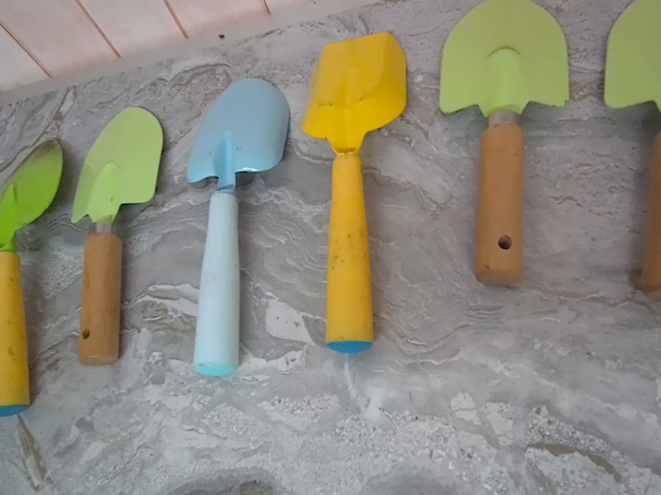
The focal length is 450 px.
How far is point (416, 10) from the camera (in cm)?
30.8
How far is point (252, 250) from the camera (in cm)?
28.9
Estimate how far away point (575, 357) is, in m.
0.222
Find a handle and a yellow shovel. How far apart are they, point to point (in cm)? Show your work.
Handle: at (217, 350), depth ≈ 25.1 cm
Yellow shovel: at (359, 77), depth ≈ 27.3 cm
Offset across the image ≈ 17.3 cm
Depth offset = 27.3 - 25.1 = 2.2 cm
Straight-line distance = √(offset across the image² + depth offset²) = √(17.3² + 2.2²) = 17.4 cm
